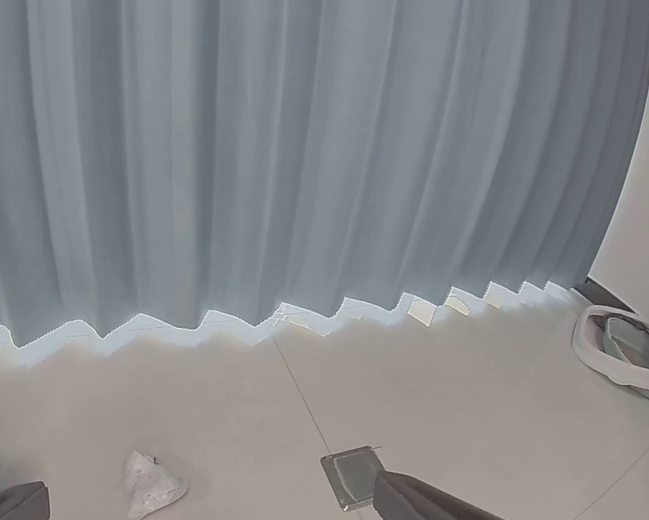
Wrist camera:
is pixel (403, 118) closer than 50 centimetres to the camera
no
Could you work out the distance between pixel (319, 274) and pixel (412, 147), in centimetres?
40.1 centimetres
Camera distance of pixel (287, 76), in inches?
27.0 inches
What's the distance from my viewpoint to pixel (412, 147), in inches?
36.1 inches
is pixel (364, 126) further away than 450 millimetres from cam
yes
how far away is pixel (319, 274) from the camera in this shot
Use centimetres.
97.5 centimetres
